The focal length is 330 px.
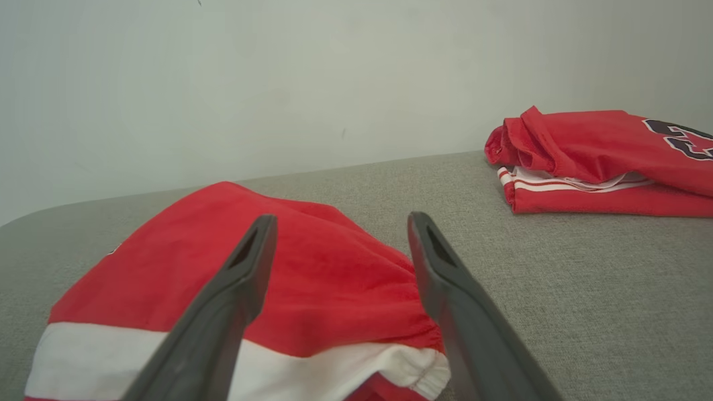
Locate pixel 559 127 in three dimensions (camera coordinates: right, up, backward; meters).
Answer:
(0.204, 0.073, -0.329)

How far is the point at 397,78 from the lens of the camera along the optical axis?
0.516m

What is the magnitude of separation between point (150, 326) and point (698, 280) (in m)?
0.313

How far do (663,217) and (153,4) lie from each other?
0.673m

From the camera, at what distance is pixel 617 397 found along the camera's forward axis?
0.154 meters

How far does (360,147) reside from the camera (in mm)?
582

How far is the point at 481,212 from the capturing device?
0.935 ft

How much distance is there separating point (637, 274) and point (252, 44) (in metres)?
0.538

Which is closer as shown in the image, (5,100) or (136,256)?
(136,256)

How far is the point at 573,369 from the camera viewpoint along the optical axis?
0.168 m

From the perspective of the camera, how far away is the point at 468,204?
0.975 feet

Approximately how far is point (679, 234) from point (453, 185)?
17.3cm

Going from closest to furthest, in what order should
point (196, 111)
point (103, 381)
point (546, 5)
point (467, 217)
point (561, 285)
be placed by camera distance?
point (103, 381)
point (561, 285)
point (467, 217)
point (546, 5)
point (196, 111)

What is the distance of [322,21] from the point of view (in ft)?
1.575

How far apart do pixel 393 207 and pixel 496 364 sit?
0.824ft

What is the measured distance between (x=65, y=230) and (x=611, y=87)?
0.788 m

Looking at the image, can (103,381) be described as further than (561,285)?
No

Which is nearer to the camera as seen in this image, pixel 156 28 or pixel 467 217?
pixel 467 217

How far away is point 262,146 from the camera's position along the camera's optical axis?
0.593 m

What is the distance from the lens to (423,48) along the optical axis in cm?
49.1

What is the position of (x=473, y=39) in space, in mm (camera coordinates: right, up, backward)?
(173, 239, -479)

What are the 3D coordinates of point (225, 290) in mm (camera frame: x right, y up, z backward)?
(-30, -21, -75)

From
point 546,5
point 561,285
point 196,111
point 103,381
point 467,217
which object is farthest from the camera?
point 196,111
